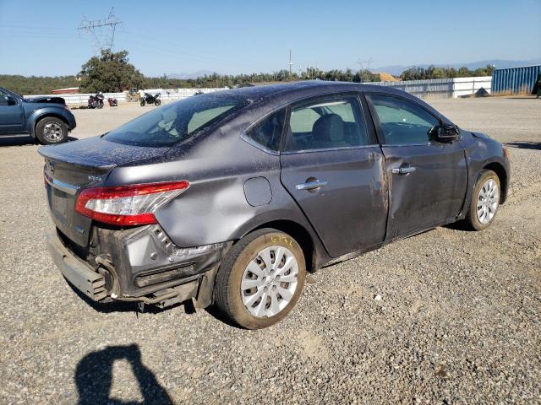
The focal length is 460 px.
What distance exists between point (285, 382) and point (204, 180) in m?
1.33

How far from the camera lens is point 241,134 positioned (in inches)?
126

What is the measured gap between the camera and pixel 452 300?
3.66 metres

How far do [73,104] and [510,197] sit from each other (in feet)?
150

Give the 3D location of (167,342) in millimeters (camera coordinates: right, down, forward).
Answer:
(-710, 974, 3195)

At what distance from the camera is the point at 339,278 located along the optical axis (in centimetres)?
414

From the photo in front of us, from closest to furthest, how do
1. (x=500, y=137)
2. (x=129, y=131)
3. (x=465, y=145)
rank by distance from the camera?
(x=129, y=131) < (x=465, y=145) < (x=500, y=137)

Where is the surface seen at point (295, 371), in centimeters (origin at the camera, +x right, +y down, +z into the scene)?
(15, 105, 286)

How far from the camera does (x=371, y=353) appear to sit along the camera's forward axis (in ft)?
9.89

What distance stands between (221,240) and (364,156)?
4.81 feet

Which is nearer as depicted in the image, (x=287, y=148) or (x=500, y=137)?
(x=287, y=148)

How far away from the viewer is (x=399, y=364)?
9.47 ft

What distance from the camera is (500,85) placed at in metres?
38.9

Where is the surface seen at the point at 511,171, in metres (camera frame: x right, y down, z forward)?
(4.28, -0.55, 8.20)

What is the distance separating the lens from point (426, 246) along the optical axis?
4805 millimetres

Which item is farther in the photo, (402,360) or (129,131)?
(129,131)

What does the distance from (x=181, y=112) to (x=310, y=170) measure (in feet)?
3.89

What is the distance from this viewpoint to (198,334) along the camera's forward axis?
3293 millimetres

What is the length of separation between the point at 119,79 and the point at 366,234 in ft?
217

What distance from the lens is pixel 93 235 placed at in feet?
9.65

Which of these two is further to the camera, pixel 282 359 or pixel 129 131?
pixel 129 131

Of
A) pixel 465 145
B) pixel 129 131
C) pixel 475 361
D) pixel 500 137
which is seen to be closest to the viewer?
pixel 475 361

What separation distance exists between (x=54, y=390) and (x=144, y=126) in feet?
6.73
